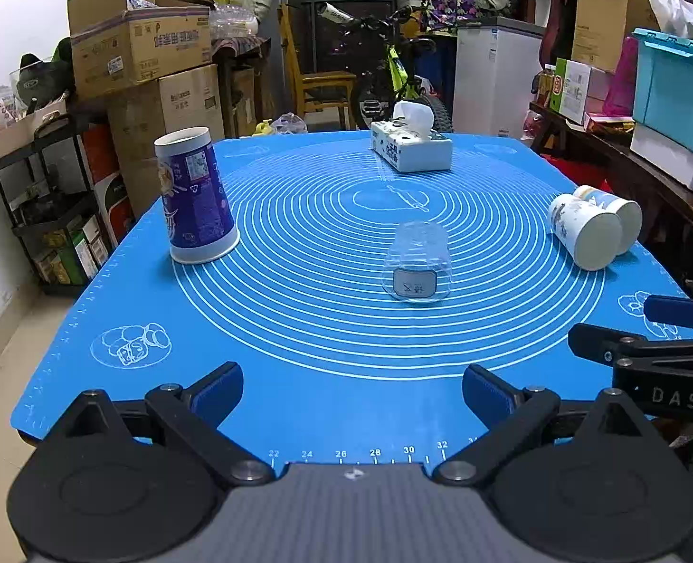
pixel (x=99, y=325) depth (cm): 26.5
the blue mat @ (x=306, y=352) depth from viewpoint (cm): 24.6
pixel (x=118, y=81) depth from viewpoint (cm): 71.7
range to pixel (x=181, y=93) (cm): 91.6
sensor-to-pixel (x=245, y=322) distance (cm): 26.9
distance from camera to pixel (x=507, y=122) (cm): 139.8
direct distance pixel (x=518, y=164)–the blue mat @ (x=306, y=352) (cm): 52.3
